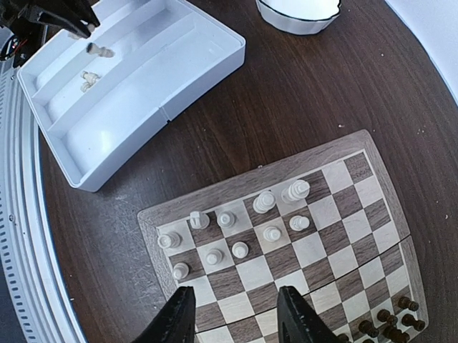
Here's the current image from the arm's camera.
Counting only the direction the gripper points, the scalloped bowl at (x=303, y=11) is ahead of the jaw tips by 34.6cm.
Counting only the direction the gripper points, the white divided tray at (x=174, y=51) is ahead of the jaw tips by 29.1cm.
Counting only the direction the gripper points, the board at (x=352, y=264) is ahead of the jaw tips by 10.5cm.
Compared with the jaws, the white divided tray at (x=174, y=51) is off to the left.
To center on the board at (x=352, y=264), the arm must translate right.
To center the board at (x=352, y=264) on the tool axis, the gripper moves 12.8cm to the right and 9.9cm down.
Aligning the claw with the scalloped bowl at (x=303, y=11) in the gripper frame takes 11.3cm to the right and 19.5cm up.
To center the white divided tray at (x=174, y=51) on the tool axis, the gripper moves 8.6cm to the left and 11.6cm up.
